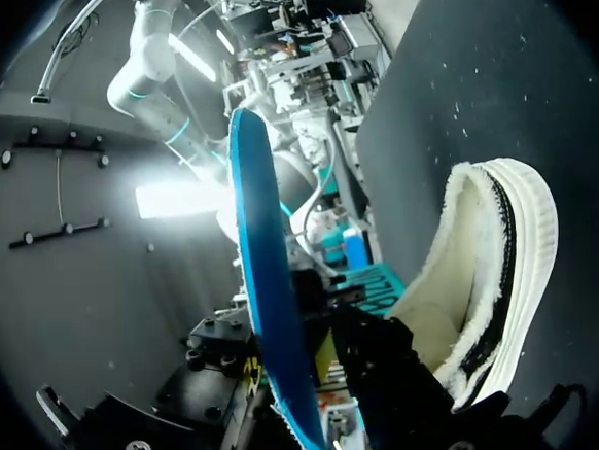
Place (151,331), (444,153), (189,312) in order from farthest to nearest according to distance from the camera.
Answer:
(189,312) > (151,331) > (444,153)

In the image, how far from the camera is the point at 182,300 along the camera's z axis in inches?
110.62

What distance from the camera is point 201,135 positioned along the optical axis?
0.551 m

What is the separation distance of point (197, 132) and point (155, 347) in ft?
9.208

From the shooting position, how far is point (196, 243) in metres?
3.435

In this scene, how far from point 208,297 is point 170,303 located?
3.254 ft

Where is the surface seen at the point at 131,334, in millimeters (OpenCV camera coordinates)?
(-1931, 1244, 1696)

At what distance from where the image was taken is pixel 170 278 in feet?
8.738

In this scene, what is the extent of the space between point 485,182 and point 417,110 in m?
0.163

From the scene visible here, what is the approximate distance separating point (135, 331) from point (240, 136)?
2847 mm

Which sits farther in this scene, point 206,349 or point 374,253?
point 374,253

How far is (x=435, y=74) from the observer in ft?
0.425

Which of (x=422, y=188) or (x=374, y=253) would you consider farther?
(x=374, y=253)

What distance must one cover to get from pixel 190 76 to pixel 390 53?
3.979 meters

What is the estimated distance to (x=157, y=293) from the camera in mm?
2345

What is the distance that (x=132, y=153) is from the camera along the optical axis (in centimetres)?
206.3

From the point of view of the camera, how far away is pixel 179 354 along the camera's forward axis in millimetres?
2365

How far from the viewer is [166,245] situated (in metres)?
2.707

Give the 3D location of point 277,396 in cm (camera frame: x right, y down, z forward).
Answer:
(-0.9, 6.7, 6.5)

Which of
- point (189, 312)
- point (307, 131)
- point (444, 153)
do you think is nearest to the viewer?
point (444, 153)

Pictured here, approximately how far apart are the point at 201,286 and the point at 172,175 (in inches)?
74.71

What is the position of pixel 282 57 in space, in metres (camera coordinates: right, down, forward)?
(-0.188, -1.843, 1.866)

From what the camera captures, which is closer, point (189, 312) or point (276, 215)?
point (276, 215)
